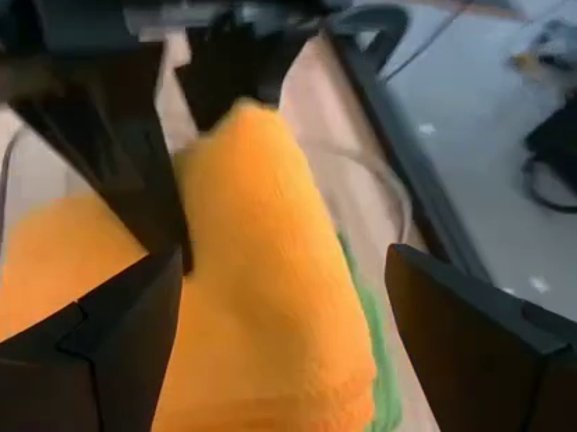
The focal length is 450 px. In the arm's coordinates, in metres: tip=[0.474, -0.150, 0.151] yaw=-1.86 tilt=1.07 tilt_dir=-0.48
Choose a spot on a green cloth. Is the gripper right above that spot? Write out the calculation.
Green cloth: pixel (386, 395)
Spot straight below the gripper: (259, 299)
Gap right in the picture ≈ 0.132 m
Gap up in the picture ≈ 0.016 m (measured in the arm's xy plane; from this camera angle, the point appears below the landing spot)
Picture right, in the arm's axes = (cos(yaw), sin(yaw)) = (cos(-1.86), sin(-1.86)) = (-0.285, -0.958)
Picture up, in the arm's axes = (-sin(yaw), cos(yaw)) = (0.958, -0.285)
Move = gap right · picture right + gap up · picture up = 0.132 · (-0.285, -0.958) + 0.016 · (0.958, -0.285) = (-0.022, -0.131) m
Target = tip + move = (0.474, -0.150) + (-0.022, -0.131) = (0.452, -0.281) m
Length of the move = √((-0.022)² + (-0.131)²) = 0.133 m
Lined up (within 0.02 m)? 0.133 ≥ 0.02, so no
